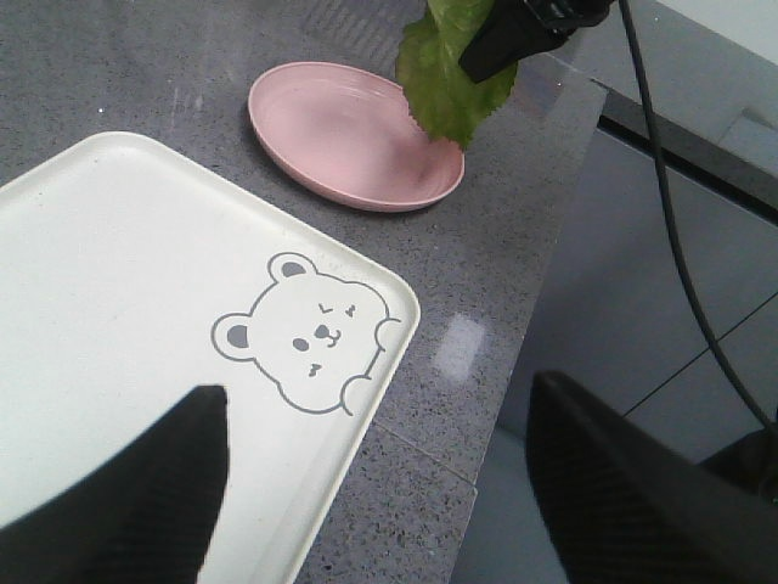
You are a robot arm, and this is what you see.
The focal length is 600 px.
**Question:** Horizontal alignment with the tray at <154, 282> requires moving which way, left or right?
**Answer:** left

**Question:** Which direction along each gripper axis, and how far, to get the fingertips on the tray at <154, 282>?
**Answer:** left: 131 millimetres / down: 75 millimetres / forward: 246 millimetres

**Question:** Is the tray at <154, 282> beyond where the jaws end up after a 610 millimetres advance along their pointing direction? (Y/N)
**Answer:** N

